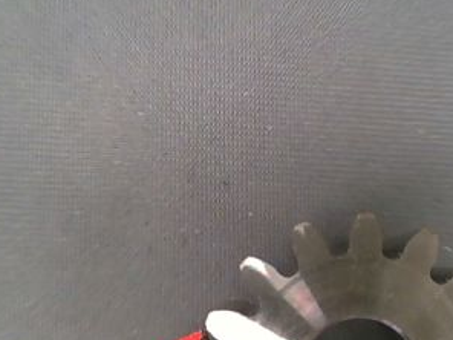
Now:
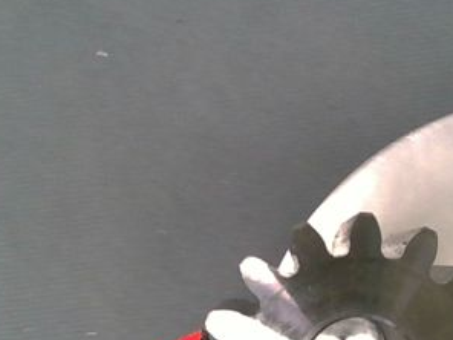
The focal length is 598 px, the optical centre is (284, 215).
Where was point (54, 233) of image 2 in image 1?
[415, 77]
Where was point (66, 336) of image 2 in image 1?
[415, 186]
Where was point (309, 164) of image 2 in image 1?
out of view
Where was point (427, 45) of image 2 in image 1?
out of view
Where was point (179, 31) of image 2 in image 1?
out of view
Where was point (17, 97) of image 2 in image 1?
out of view
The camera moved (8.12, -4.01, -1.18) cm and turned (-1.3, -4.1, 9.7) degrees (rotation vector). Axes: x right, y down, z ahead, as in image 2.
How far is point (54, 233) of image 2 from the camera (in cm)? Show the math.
In image 1: (415, 77)
Lens distortion: small
Without the rotation = (415, 77) rotated by (1.3, 4.1, -9.7) degrees = (434, 36)
Shift in x = 434 - 54 = 380 px
Pixels from centre = 434 - 284 = 150 px
Depth = (focal length * move right - pixels from centre * move ahead) / shift = (598 * 8.12 - 150 * (-1.18)) / 380 = (4855.76 - (-177)) / 380 = 5032.76 / 380 = 13.2 cm
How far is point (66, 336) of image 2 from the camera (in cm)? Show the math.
In image 1: (415, 186)
Lens distortion: small
Without the rotation = (415, 186) rotated by (1.3, 4.1, -9.7) degrees = (453, 146)
Shift in x = 453 - 66 = 387 px
Pixels from centre = 453 - 284 = 169 px
Depth = (focal length * move right - pixels from centre * move ahead) / shift = (598 * 8.12 - 169 * (-1.18)) / 387 = (4855.76 - (-199.42)) / 387 = 5055.18 / 387 = 13.1 cm
